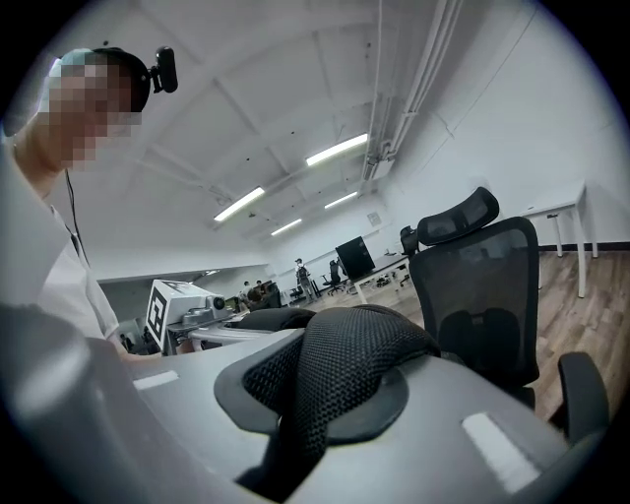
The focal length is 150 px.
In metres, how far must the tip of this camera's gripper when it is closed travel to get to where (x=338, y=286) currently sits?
5.355

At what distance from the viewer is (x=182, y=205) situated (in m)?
2.819

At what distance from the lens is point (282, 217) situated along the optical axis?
5.565 m

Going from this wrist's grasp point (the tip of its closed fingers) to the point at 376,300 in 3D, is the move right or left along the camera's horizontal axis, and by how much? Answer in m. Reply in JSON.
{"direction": "right", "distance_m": 1.276}

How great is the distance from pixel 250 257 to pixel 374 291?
4.416 m

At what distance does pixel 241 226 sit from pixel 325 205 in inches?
125.23

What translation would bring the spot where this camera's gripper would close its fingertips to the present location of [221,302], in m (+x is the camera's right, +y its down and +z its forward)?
(-0.117, 0.012, 0.069)

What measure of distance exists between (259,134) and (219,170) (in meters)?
1.169

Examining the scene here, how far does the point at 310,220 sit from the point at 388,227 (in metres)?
2.979

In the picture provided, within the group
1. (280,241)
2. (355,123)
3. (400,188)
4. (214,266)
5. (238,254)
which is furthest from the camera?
(280,241)

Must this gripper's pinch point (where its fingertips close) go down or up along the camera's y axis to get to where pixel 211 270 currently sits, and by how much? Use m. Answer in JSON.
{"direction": "down", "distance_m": 0.371}

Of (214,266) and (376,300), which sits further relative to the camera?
(214,266)

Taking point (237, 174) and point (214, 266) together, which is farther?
point (214, 266)

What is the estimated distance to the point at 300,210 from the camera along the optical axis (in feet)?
17.972

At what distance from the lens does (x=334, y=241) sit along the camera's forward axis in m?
5.489

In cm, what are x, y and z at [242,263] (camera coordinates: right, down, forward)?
(-246.5, 30.7, 481.6)

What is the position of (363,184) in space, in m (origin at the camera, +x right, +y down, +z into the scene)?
(1.805, -2.561, 5.006)

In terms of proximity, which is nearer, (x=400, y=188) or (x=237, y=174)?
(x=237, y=174)

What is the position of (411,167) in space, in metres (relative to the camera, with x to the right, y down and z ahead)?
(2.540, -2.258, 3.145)

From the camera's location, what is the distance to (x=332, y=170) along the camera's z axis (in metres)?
4.142

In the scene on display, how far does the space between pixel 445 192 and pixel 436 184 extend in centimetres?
29.6

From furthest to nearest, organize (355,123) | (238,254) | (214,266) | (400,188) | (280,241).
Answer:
(280,241), (238,254), (400,188), (214,266), (355,123)

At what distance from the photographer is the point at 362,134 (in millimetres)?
2181

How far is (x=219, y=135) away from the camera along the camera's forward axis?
1897 mm

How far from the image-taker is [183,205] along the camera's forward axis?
283.4cm

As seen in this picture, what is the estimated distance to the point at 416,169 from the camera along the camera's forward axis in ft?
9.810

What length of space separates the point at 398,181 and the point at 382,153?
137.9cm
